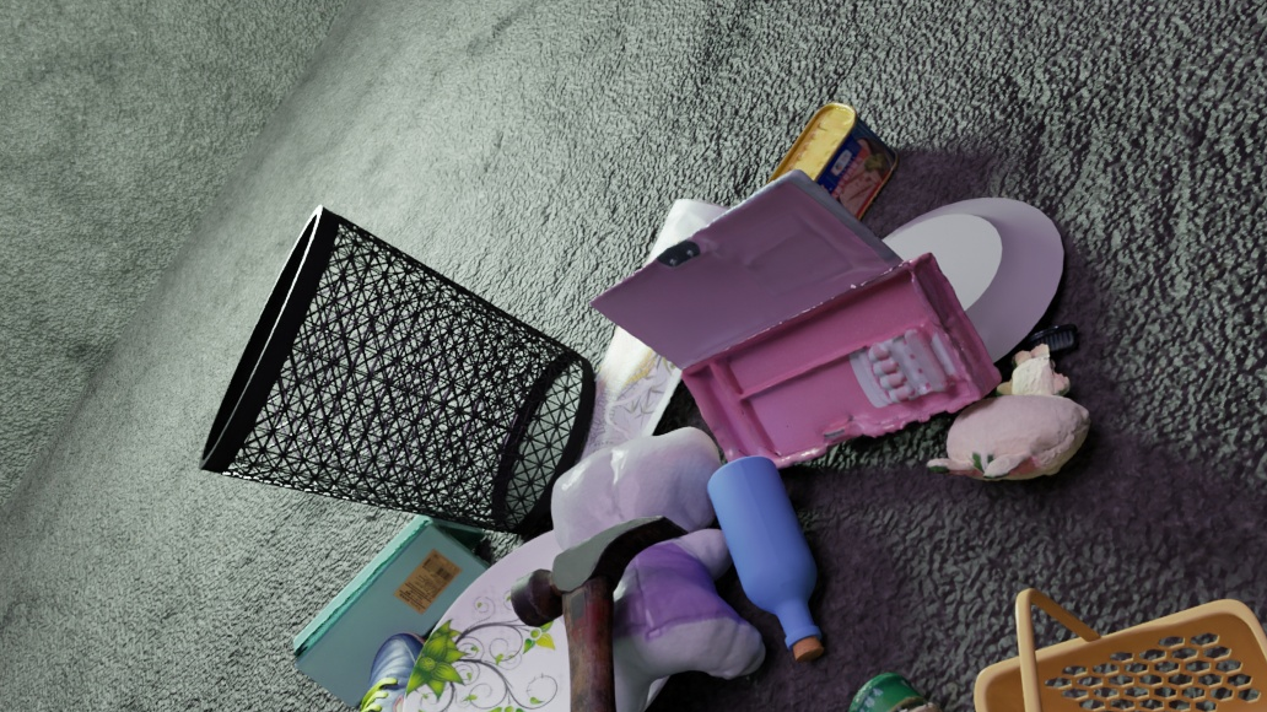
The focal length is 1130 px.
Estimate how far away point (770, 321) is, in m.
0.670
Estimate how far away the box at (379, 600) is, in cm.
97.2
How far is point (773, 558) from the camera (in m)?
0.683
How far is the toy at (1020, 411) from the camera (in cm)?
63.6
